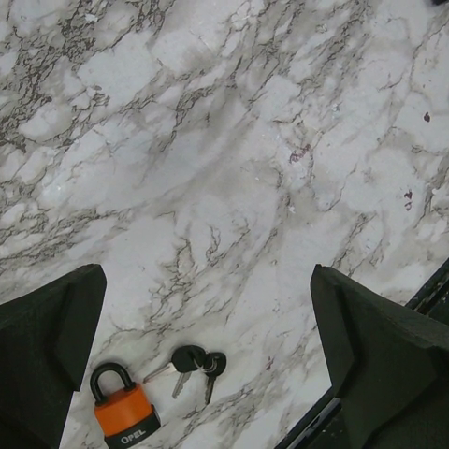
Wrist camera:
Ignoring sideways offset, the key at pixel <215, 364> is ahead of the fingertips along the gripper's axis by 39 mm.
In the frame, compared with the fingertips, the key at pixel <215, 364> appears lower.
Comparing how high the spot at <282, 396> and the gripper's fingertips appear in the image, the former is lower.
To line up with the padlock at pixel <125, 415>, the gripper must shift left.
